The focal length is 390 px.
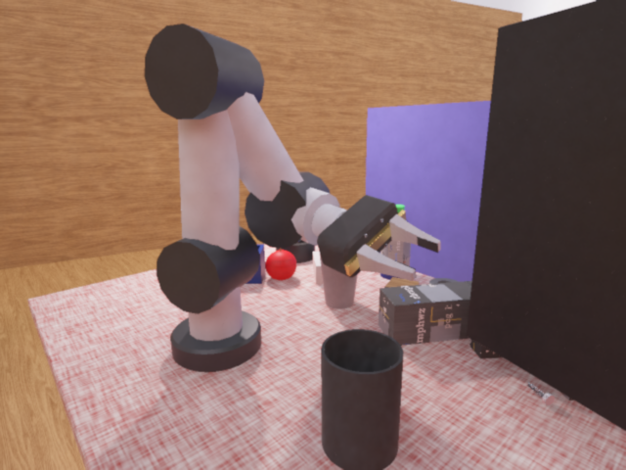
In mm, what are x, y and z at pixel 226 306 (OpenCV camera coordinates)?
(-123, 102, 548)

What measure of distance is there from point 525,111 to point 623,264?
0.15 meters

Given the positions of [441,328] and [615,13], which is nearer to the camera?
[615,13]

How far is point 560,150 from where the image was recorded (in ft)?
1.05

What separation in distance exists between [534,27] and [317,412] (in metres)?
0.45

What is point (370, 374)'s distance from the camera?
348mm

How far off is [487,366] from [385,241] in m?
0.23

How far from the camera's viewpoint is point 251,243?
581 millimetres

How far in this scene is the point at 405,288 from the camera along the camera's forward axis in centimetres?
64.0

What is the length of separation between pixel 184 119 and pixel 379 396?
380 mm

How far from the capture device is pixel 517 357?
38.3 centimetres

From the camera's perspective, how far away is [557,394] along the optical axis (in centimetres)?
48.6

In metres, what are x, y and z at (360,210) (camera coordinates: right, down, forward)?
(0.063, -0.033, 0.512)

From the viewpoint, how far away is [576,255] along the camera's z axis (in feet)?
1.05

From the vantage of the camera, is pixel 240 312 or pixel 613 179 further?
pixel 240 312

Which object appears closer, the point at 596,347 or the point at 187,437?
the point at 596,347

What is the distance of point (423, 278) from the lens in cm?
86.5
